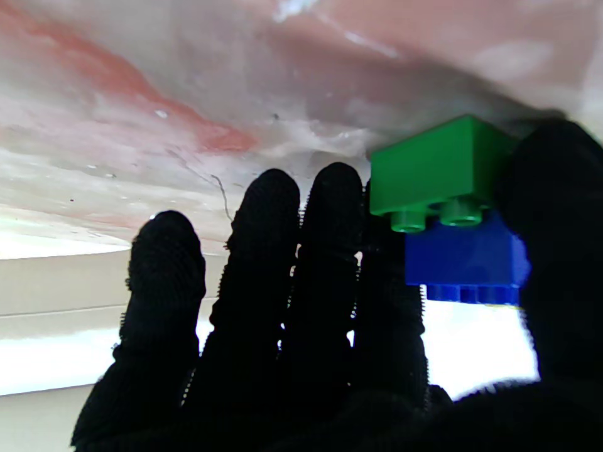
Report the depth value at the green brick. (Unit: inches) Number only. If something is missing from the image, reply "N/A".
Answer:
3.3
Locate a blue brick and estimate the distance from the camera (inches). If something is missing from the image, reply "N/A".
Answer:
x=462, y=258, 3.6 inches
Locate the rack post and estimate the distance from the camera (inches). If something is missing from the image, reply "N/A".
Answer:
N/A
